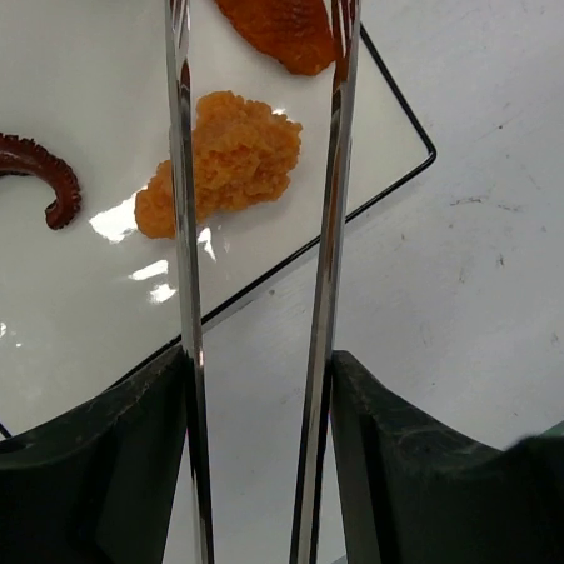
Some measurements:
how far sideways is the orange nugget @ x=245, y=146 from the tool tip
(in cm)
Around 0.6 cm left.
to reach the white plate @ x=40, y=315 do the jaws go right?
No.
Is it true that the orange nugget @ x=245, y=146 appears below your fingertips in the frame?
No.
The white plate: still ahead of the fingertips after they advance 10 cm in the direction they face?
No.
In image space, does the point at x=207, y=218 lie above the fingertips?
Yes.
